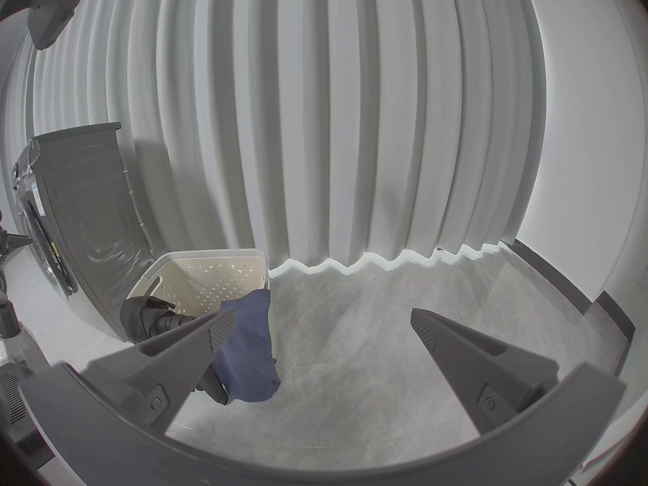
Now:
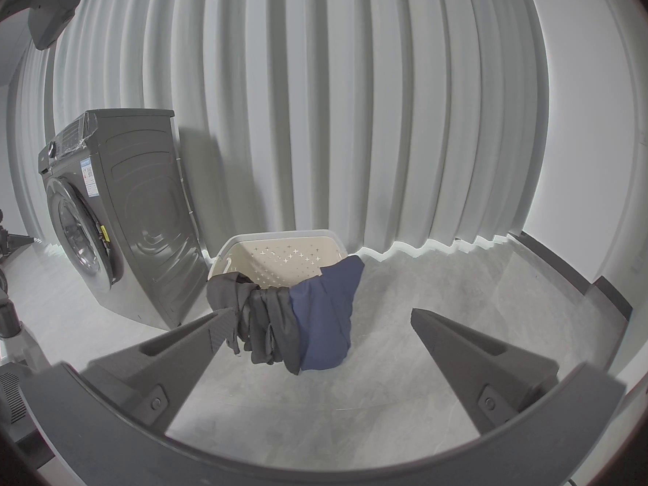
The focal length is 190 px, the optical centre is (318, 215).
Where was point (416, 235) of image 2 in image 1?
[389, 246]
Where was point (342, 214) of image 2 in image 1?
[299, 224]
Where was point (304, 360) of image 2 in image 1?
[230, 390]
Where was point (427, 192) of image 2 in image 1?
[398, 198]
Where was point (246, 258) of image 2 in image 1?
[181, 276]
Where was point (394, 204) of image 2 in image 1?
[357, 213]
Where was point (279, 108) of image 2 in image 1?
[223, 110]
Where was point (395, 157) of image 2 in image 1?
[355, 158]
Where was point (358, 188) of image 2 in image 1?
[314, 196]
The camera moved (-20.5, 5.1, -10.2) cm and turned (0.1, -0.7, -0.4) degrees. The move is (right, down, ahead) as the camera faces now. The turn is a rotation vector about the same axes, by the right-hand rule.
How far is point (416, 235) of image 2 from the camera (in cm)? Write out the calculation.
In image 1: (389, 246)
Lens distortion: too large to triangulate
Depth by eye ≈ 105.7 cm
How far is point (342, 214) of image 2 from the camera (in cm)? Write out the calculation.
In image 1: (299, 224)
Lens distortion: small
With the camera's turn undone = (299, 224) rotated by (-0.1, 0.7, 0.4) degrees = (301, 224)
Parallax in x = 301 - 342 = -41 px
Pixels from centre = 301 - 318 = -17 px
Depth = (focal length × move right - pixels from centre × move ahead) / parallax = (190 × (-20.5) - (-17) × (-10.2)) / (-41) = (-3895 - 173.4) / (-41) = -4068.4 / (-41) = 99.2 cm
